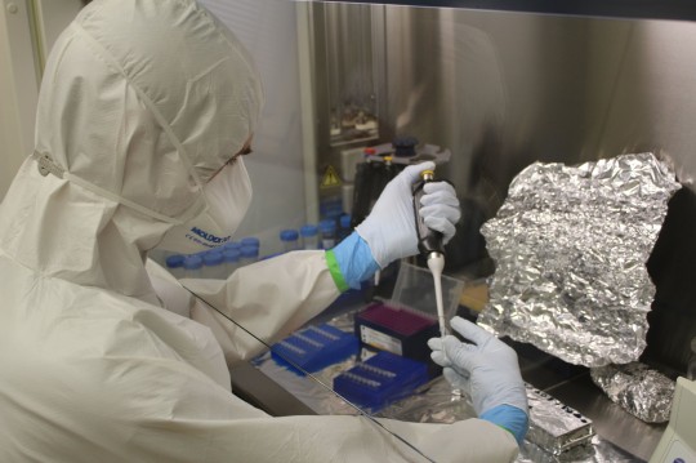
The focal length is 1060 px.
Width across the crumpled aluminum foil at (579, 257), please. [feet] A rough figure will do. 1 foot
Confirm or deny: the blue nitrile glove at (485, 374) is wider than 0.17 feet. yep
Find the distance between the crumpled aluminum foil at (579, 257) and the camera. [feet] A rough figure will do. 5 feet
